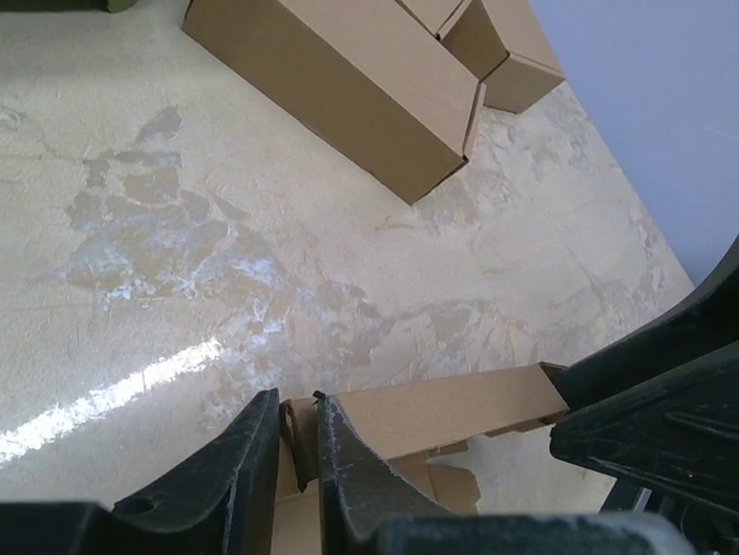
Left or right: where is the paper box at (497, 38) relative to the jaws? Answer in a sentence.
The paper box at (497, 38) lies to the gripper's right.

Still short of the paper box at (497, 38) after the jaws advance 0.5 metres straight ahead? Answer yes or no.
no

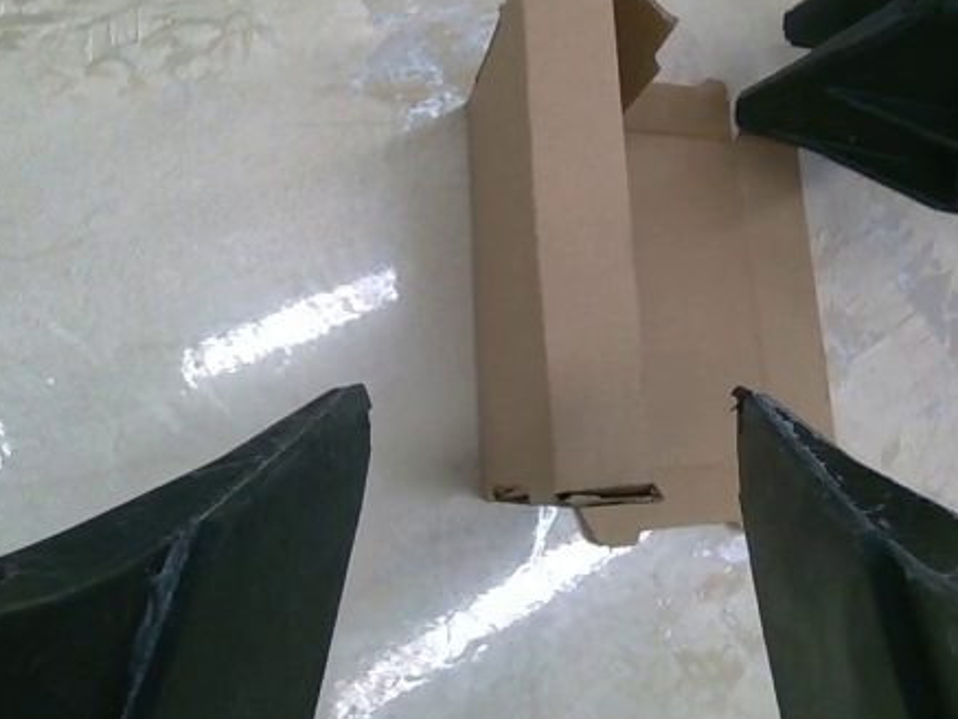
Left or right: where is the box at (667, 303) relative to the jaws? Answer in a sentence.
The box at (667, 303) lies to the gripper's right.

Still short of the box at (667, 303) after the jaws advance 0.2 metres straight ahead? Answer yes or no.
no

